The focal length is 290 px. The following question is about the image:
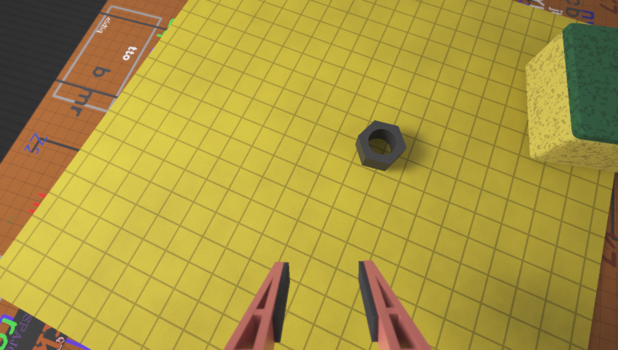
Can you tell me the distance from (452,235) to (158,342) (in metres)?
0.174

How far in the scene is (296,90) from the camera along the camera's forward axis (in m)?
0.204

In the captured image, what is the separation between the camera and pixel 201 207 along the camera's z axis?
18.0cm

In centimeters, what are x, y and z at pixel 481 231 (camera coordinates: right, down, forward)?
(10.1, 3.3, 17.3)

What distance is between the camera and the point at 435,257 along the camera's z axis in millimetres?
169

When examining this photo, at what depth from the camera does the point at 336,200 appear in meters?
0.180

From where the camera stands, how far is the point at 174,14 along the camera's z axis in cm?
22.9

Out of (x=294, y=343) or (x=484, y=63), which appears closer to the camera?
(x=294, y=343)

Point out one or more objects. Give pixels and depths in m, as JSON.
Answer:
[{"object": "nut", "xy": [383, 134], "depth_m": 0.185}]

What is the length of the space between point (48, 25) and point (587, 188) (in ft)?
6.062

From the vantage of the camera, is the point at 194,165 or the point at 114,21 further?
the point at 114,21

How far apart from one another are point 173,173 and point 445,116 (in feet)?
0.595

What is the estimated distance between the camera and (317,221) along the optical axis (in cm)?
17.6

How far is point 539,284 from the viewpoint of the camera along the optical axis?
0.164 m

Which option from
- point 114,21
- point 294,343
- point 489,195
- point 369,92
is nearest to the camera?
point 294,343

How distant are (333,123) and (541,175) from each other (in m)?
0.133

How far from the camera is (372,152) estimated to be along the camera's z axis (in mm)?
174

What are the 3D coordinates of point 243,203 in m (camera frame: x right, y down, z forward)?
(-0.040, 0.017, 0.181)
